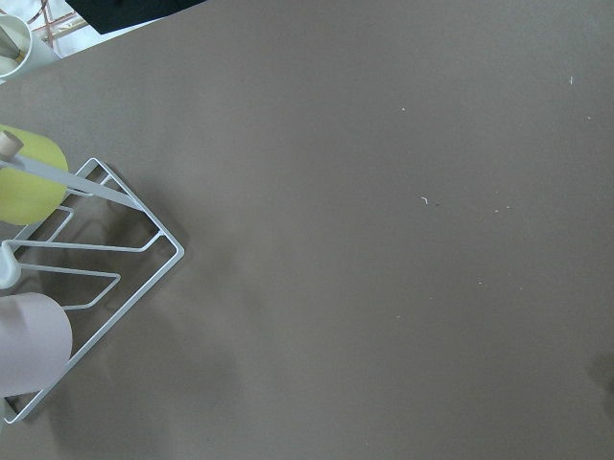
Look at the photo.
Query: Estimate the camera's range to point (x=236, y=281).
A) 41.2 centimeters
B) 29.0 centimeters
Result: A
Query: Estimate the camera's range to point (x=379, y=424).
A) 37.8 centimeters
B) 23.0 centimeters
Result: A
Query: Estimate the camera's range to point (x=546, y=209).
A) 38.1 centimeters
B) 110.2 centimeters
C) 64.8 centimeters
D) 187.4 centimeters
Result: A
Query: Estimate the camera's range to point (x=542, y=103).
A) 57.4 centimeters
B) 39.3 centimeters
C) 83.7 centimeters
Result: B
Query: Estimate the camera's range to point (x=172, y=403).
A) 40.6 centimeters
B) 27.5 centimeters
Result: A
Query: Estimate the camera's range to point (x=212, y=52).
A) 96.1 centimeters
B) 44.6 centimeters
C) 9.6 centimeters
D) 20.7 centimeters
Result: B
